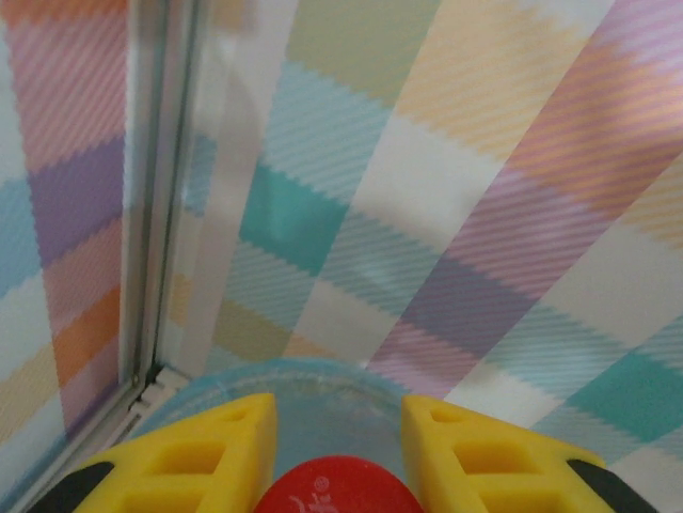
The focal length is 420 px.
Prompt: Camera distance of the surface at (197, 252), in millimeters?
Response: 436 millimeters

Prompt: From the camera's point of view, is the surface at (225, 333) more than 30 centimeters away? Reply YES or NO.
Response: YES

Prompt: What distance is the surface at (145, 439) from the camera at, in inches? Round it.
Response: 3 inches

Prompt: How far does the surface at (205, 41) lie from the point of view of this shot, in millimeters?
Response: 308 millimeters

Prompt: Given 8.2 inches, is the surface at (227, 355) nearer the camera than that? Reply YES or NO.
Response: NO

